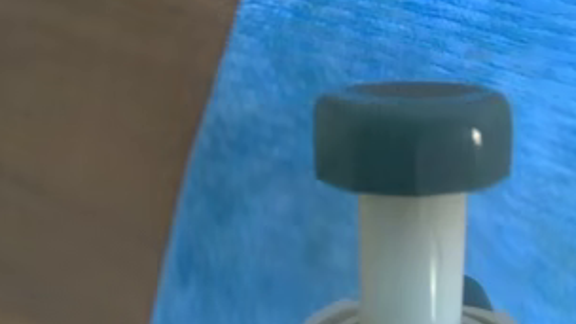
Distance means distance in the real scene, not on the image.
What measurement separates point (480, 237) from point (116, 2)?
0.208m

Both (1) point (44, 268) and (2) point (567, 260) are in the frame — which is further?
(1) point (44, 268)

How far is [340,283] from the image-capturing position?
0.293 meters

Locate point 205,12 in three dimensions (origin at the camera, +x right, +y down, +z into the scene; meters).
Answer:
(-0.037, -0.071, 0.309)

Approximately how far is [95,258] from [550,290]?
22.2 cm

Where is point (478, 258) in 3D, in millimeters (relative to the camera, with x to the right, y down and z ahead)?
(92, 47, 286)

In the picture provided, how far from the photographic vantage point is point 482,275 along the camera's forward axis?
285 millimetres

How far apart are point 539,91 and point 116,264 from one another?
0.220 meters

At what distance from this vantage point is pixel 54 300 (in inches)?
12.45

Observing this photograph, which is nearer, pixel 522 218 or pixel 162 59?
pixel 522 218

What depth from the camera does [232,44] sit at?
1.003 ft

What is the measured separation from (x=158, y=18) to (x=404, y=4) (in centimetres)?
11.8

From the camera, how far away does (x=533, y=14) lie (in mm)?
285

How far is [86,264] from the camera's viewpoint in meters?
0.314

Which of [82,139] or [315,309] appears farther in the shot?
[82,139]

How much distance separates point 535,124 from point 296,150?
11.5 centimetres

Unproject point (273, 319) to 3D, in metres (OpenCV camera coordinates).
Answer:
(-0.006, 0.076, 0.298)

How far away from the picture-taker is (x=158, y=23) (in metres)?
0.312

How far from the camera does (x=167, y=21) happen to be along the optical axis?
311mm

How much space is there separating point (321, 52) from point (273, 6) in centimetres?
3.1

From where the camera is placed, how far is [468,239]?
282 mm
